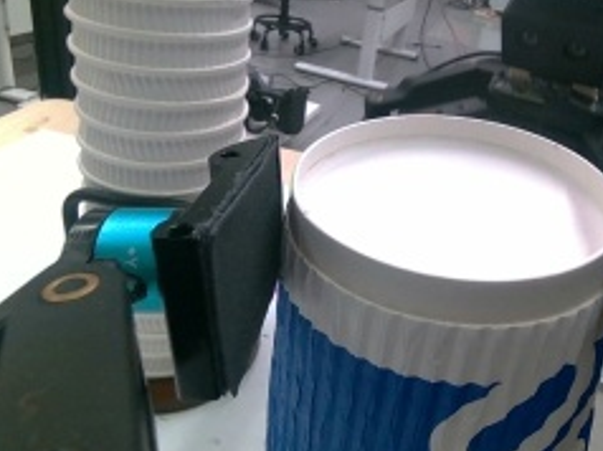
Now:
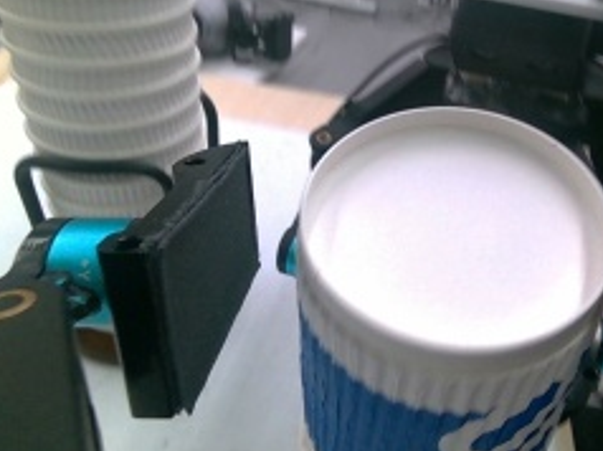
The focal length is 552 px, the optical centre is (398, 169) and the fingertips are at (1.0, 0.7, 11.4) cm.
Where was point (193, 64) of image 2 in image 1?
[242, 113]
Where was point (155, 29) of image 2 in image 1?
[216, 77]
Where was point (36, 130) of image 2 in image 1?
[90, 165]
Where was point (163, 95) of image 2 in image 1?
[213, 139]
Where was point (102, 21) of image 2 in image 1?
[171, 66]
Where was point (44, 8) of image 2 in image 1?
[121, 51]
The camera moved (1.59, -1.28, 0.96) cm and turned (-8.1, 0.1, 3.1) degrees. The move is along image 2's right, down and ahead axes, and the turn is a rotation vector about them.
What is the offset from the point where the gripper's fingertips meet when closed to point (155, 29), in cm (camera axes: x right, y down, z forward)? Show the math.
In image 1: (216, 77)
Lens distortion: small
With the camera's turn undone = (216, 77) rotated by (8.1, -0.1, -3.1) degrees = (202, 5)
Parallax in x = 202 − 155 = 47 px
Pixels from centre = 202 − 398 = -196 px
Depth = (focal length × move right − pixels from centre × move ahead) / parallax = (552 × 1.59 − (-196) × 0.96) / 47 = (877.68 − (-188.16)) / 47 = 1065.84 / 47 = 22.7 cm
Right of the camera = (x − centre x) × depth / focal length = (155 − 398) × 22.7 / 552 = -10.0 cm
Down from the camera = (y − centre y) × depth / focal length = (29 − 169) × 22.7 / 552 = -5.8 cm
Offset = (right, down, depth) − fingertips = (-10.0, -5.8, 22.7) − (1.0, 0.7, 11.4) = (-11.0, -6.5, 11.3) cm
Is that point where the fingertips would close? no
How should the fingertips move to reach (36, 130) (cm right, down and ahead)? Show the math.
In image 1: (90, 165)
Lens distortion: small
With the camera's turn undone = (90, 165) rotated by (8.1, -0.1, -3.1) degrees = (84, 103)
Parallax in x = 84 − 36 = 48 px
Pixels from centre = 84 − 398 = -314 px
Depth = (focal length × move right − pixels from centre × move ahead) / parallax = (552 × 1.59 − (-314) × 0.96) / 48 = (877.68 − (-301.44)) / 48 = 1179.12 / 48 = 24.6 cm
Right of the camera ≈ -16.3 cm
Down from the camera ≈ -1.7 cm
Offset = (right, down, depth) − fingertips = (-16.3, -1.7, 24.6) − (1.0, 0.7, 11.4) = (-17.3, -2.4, 13.2) cm
Is that point where the fingertips would close? no
